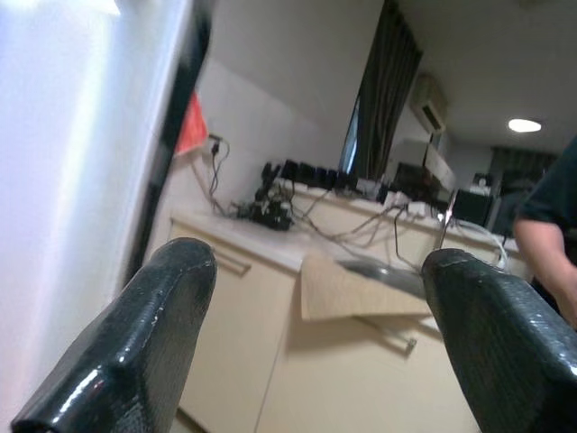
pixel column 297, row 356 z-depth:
954 mm
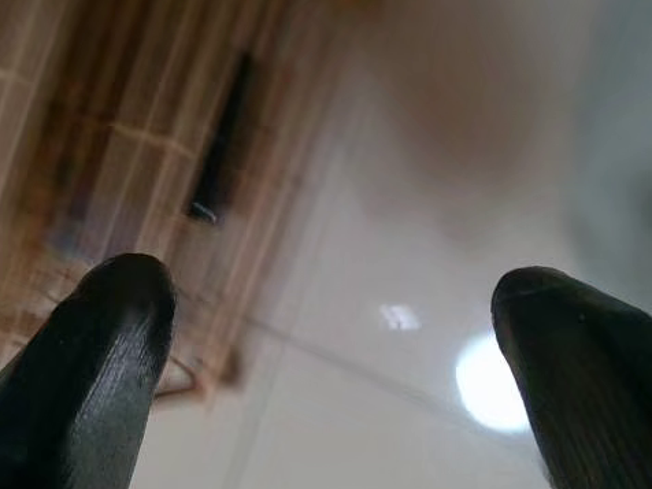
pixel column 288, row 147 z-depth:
766 mm
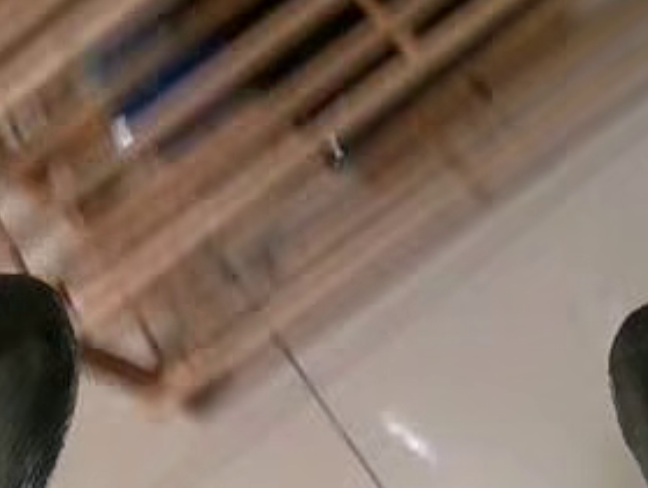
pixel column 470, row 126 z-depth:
796 mm
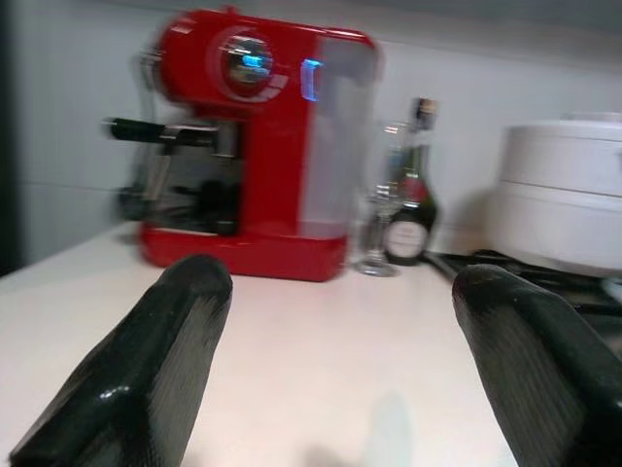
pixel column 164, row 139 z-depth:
438 mm
